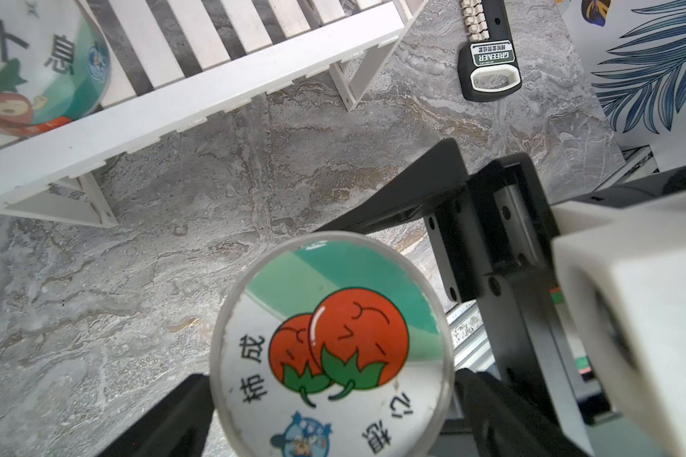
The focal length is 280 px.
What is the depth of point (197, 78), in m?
0.167
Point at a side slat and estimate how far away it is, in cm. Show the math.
Pixel: (204, 54)
Opposite edges: (185, 36), (212, 22)
Size in pixels = sqrt((212 - 185)**2 + (36 - 22)**2) = 30 px
Real size ~ 1.9 cm
Depth = focal length * real size / size in pixels = 280 * 1.9 / 30 = 17.7 cm
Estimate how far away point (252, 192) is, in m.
0.309
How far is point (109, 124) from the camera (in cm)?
15.4
